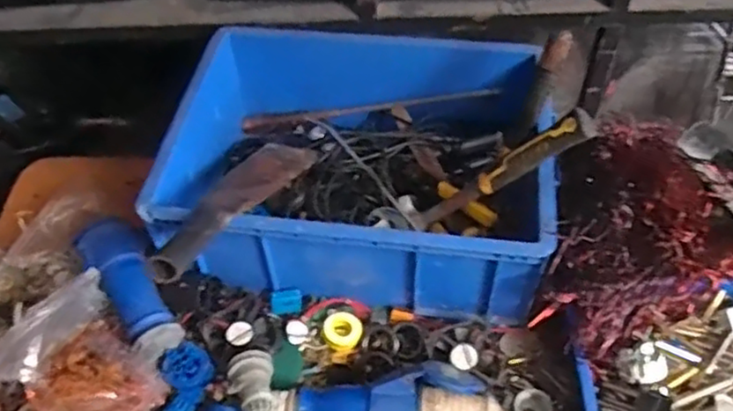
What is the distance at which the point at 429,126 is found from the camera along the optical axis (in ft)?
3.300

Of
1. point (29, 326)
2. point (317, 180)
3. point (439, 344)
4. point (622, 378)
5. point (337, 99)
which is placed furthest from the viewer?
point (337, 99)

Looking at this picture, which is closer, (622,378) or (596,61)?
(622,378)

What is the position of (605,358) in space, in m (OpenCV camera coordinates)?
(0.266, 0.171, 0.748)

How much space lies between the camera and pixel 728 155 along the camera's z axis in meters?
0.911

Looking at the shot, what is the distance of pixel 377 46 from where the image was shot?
1019mm

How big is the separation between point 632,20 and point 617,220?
0.440 m

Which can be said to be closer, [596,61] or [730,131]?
[596,61]

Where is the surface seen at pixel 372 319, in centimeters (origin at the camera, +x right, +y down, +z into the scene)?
(0.7, 14.5, 85.9)

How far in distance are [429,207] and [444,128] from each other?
0.486 feet

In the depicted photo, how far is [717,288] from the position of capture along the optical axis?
2.563 feet

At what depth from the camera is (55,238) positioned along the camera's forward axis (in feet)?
3.175

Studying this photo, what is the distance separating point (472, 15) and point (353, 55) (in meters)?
0.187

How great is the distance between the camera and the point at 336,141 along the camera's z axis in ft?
3.202

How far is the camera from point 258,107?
108.5 cm

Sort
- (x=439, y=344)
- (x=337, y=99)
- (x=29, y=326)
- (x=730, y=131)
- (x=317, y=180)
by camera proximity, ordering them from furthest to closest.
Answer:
(x=730, y=131) > (x=337, y=99) > (x=317, y=180) > (x=439, y=344) > (x=29, y=326)

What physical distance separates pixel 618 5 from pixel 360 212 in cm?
49.7

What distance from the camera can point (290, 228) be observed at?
0.764m

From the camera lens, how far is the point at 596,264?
0.761 m

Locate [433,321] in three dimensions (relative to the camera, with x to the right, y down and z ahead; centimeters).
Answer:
(8.6, 15.0, 86.8)

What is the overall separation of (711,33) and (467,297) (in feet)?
2.936

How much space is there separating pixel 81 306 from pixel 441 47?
0.600 m
